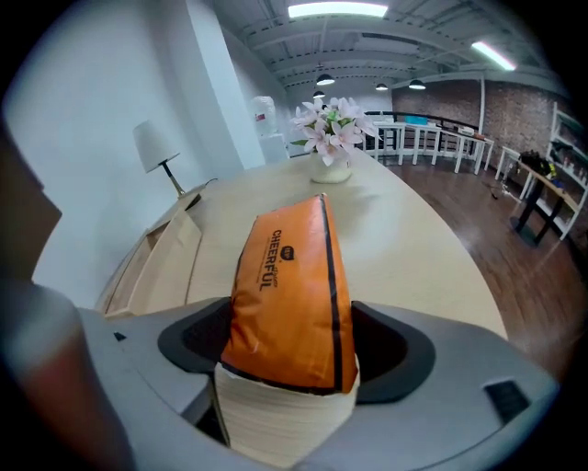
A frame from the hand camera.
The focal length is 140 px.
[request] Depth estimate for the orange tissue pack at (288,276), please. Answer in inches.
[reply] 3.7 in
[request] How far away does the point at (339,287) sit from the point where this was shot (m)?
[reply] 0.083 m
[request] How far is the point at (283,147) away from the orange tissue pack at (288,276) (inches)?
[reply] 65.6 in
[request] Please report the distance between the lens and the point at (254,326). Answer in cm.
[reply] 7.9 cm
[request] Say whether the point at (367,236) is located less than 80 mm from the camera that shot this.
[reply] no
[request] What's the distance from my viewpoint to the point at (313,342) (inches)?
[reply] 2.6 in
